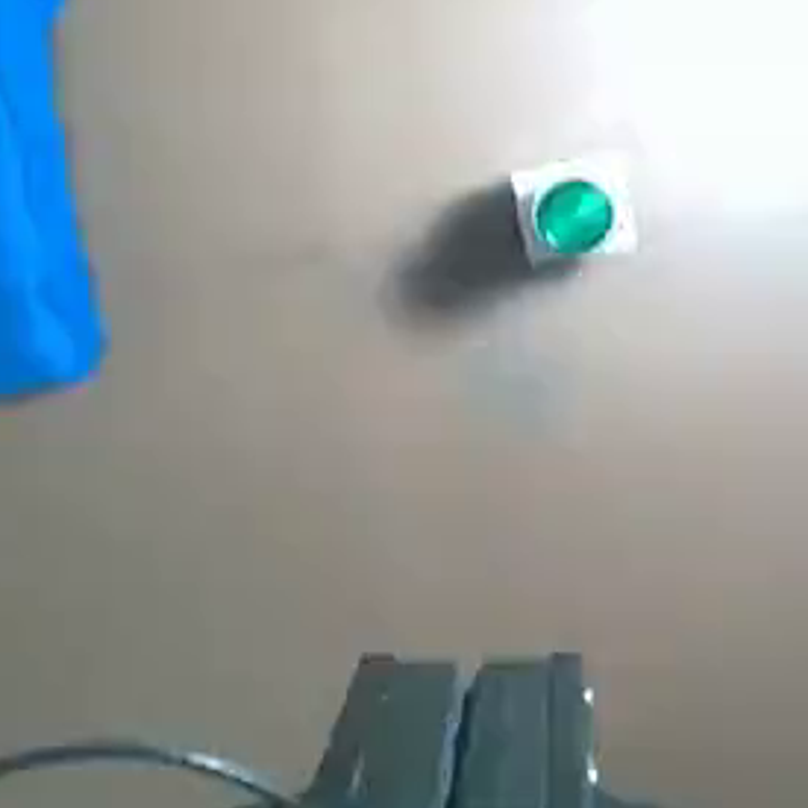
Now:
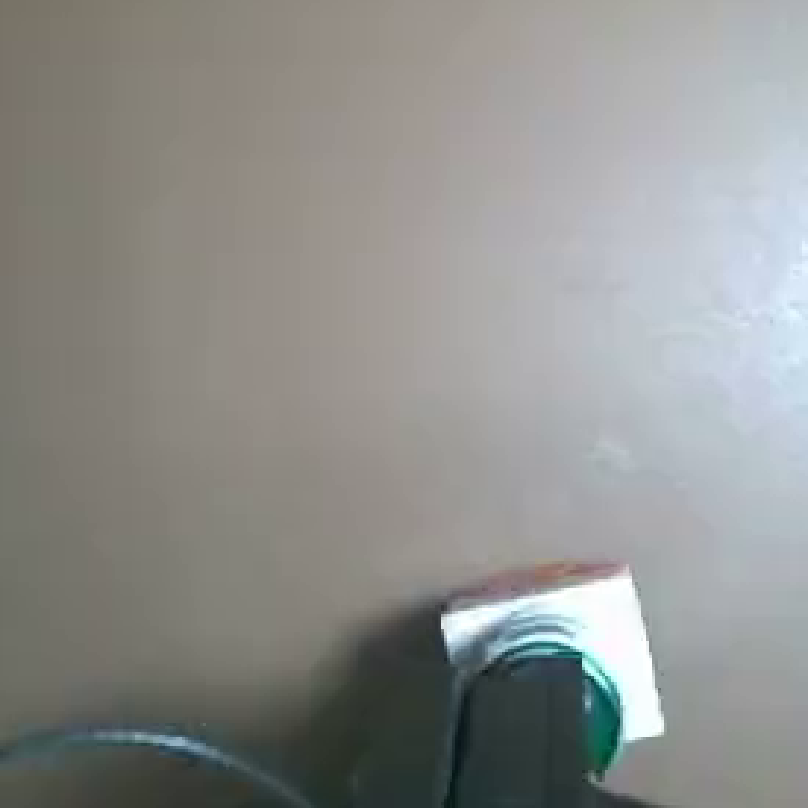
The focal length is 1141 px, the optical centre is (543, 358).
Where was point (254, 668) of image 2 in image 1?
[381, 225]
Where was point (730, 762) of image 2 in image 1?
[668, 291]
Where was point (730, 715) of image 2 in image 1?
[670, 263]
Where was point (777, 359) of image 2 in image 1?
[712, 44]
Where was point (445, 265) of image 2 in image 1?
out of view
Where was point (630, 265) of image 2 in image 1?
out of view
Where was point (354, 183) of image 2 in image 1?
out of view
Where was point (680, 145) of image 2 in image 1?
out of view
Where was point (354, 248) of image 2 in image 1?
out of view
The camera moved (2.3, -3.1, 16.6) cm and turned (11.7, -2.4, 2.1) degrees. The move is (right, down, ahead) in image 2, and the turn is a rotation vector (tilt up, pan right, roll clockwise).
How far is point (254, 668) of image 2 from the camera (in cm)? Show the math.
Match in image 1: (381, 225)
Lens distortion: small
Corrected for the turn = (381, 225) rotated by (-11.7, 2.4, -2.1) degrees = (430, 464)
Disparity in y = 464 - 668 = -204 px
Pixels from centre = 464 - 358 = 106 px
Depth = (focal length * move down - pixels from centre * move ahead) / disparity = (1141 * (-3.1) - 106 * 16.6) / (-204) = (-3537.1 - 1759.6) / (-204) = -5296.7 / (-204) = 26.0 cm
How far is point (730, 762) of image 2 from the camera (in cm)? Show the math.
Match in image 1: (668, 291)
Lens distortion: small
Corrected for the turn = (668, 291) rotated by (-11.7, 2.4, -2.1) degrees = (720, 520)
Disparity in y = 520 - 762 = -242 px
Pixels from centre = 520 - 358 = 162 px
Depth = (focal length * move down - pixels from centre * move ahead) / disparity = (1141 * (-3.1) - 162 * 16.6) / (-242) = (-3537.1 - 2689.2) / (-242) = -6226.3 / (-242) = 25.7 cm
